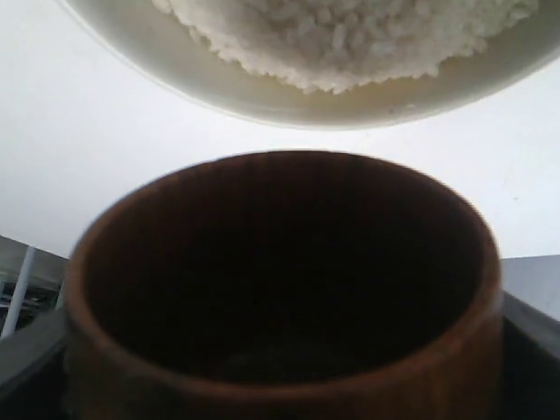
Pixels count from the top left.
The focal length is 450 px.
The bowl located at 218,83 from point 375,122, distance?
4.9 cm

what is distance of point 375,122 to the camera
13.5 cm

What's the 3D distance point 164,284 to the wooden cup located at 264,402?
5.7 cm

